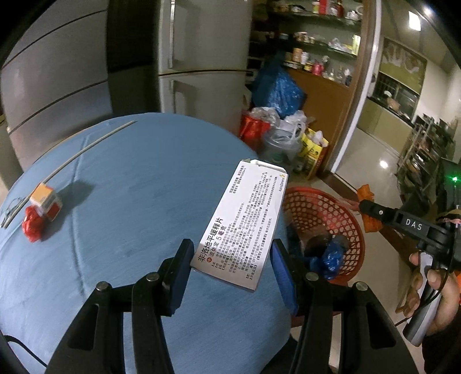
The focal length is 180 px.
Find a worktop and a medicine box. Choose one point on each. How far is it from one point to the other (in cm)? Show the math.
Worktop: at (130, 187), depth ≈ 28.3 cm
Medicine box: at (245, 224), depth ≈ 11.9 cm
Gap across the image ≈ 19.4 cm
Depth gap = 28.3 − 11.9 = 16.4 cm
Total distance = √(gap across the image² + depth gap²) = √(19.4² + 16.4²) = 25.4 cm
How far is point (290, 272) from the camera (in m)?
0.080
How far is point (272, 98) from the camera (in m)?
1.157
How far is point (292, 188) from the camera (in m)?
0.384
